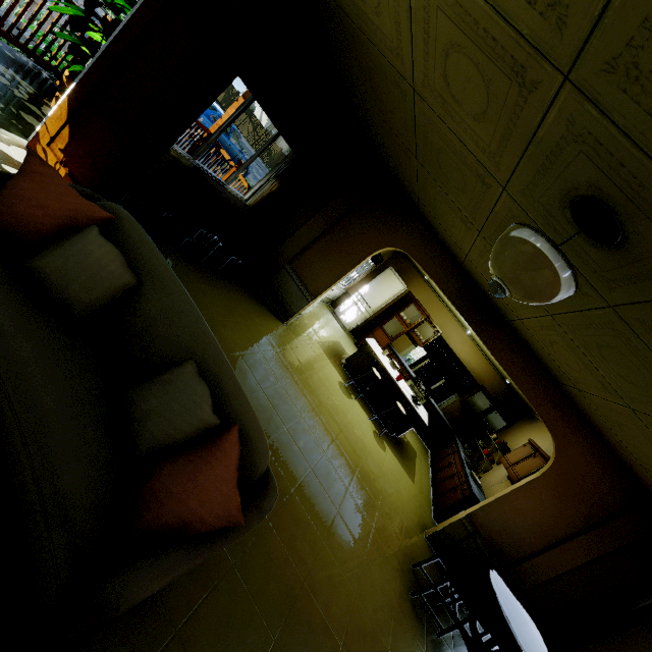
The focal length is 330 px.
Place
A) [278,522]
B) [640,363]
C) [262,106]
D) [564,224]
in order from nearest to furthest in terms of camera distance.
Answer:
[564,224] < [640,363] < [278,522] < [262,106]

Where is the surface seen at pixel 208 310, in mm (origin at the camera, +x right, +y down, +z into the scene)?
(-1382, -185, 3828)

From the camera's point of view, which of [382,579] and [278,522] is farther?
[382,579]

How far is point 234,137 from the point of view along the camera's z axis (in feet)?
79.7

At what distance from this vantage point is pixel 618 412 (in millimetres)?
3102

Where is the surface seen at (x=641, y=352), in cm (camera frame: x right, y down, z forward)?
(200, 17, 207)

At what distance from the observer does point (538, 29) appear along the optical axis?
3.98 feet

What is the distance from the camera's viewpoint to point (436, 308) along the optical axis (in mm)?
9727

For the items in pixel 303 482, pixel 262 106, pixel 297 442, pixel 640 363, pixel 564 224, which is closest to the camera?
pixel 564 224

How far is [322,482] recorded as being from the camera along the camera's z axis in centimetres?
353

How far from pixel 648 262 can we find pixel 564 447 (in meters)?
3.98

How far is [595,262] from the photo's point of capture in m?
1.86

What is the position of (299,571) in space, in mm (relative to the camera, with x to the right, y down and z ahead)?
(-205, 1863, 2479)

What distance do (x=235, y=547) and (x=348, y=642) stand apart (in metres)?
1.22

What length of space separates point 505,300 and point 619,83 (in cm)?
309

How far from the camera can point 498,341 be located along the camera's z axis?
4.73m

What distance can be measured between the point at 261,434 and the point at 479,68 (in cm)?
213

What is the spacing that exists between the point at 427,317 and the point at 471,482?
4576 mm

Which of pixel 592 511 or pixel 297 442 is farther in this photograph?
pixel 592 511

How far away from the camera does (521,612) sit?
3916 mm

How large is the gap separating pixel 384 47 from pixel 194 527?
10.3ft

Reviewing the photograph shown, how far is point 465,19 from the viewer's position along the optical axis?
1502 millimetres

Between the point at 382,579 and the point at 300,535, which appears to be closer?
the point at 300,535
